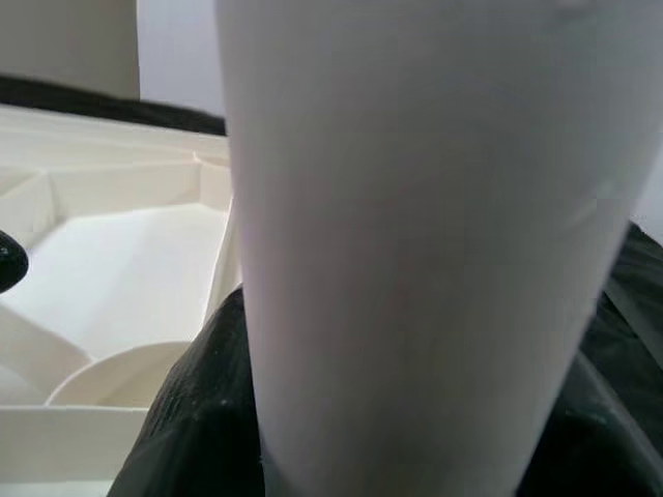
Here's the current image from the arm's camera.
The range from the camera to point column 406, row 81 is 0.041 m.
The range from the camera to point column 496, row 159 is 0.044 m.
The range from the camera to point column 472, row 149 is 0.044 m.
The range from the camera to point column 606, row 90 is 0.044 m.
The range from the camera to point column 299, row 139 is 0.048 m.
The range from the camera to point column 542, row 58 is 0.041 m.
